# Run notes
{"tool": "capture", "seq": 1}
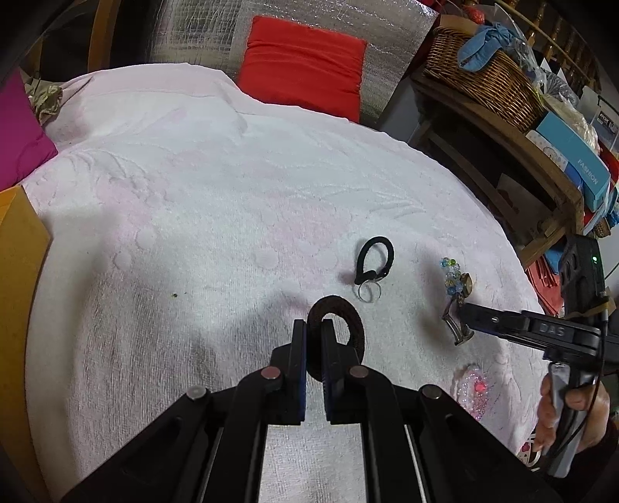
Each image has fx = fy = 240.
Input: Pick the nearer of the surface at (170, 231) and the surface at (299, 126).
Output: The surface at (170, 231).
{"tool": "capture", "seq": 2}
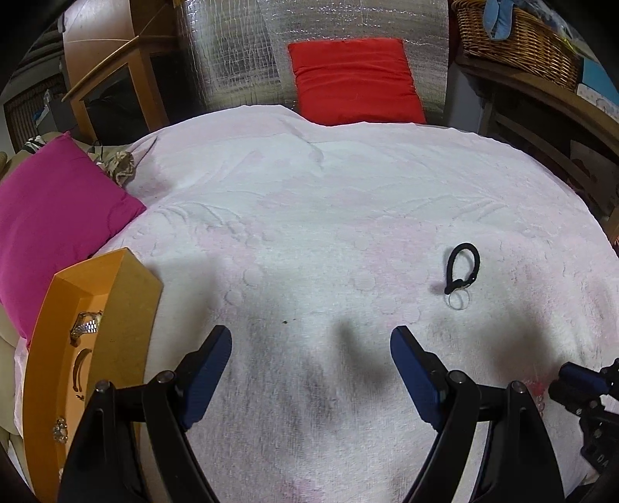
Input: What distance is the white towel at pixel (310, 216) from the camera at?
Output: 26.0 cm.
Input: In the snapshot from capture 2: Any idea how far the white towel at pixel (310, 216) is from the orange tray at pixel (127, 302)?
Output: 20.6 cm.
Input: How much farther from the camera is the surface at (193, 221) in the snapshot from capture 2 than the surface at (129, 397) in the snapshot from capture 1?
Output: 19.1 cm.
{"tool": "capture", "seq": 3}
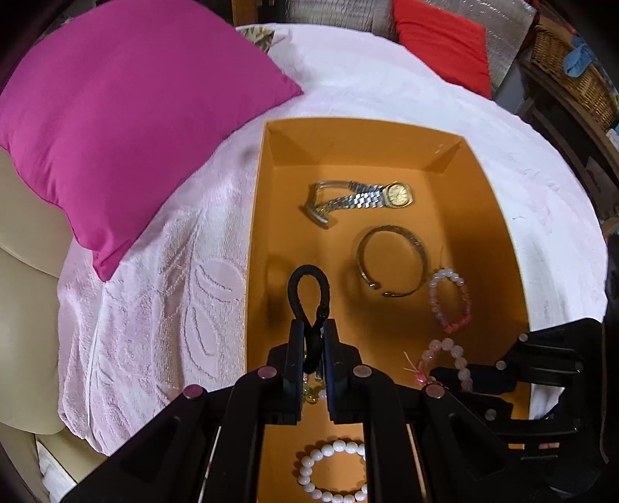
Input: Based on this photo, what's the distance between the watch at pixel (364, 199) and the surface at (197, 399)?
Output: 19.8 cm.
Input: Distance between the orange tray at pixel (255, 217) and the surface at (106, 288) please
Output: 18.8 cm.
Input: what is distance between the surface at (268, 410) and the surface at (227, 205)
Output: 19.7 cm.
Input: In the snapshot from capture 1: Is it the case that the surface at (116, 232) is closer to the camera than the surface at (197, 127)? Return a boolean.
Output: True
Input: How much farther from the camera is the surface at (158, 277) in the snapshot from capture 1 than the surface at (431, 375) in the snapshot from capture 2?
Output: 7.0 cm.
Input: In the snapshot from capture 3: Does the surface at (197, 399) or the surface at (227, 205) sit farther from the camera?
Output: The surface at (227, 205).
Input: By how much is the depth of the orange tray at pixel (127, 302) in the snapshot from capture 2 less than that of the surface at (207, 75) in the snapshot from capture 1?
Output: 18.0 cm.
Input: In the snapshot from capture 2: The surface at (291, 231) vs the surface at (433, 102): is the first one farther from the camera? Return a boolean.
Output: False
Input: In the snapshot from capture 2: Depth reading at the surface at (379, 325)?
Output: 17.2 cm.
